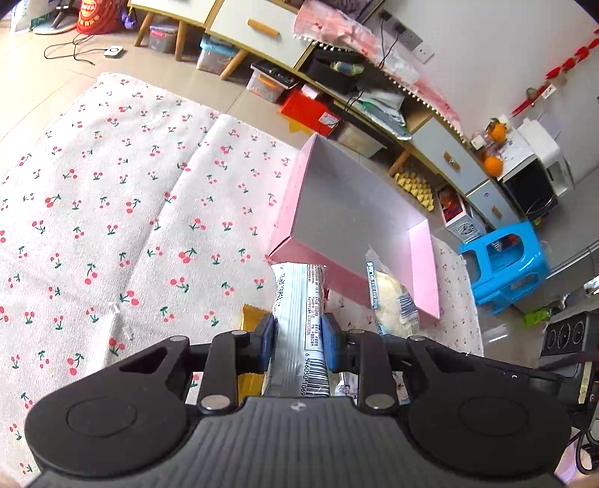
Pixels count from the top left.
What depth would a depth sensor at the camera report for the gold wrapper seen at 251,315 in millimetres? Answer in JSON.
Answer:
{"estimate_mm": 237}
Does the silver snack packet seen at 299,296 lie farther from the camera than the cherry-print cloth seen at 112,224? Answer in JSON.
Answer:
{"estimate": false}
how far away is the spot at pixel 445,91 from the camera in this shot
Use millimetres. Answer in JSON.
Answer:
{"estimate_mm": 1041}
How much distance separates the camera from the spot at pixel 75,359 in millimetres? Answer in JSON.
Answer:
{"estimate_mm": 150}
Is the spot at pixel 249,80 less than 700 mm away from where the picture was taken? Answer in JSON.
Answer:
{"estimate": false}
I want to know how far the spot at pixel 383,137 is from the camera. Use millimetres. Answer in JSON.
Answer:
{"estimate_mm": 1067}
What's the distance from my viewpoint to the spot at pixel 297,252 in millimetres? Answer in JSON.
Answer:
{"estimate_mm": 269}
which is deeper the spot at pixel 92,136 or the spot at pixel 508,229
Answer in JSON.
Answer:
{"estimate": "spot at pixel 508,229"}
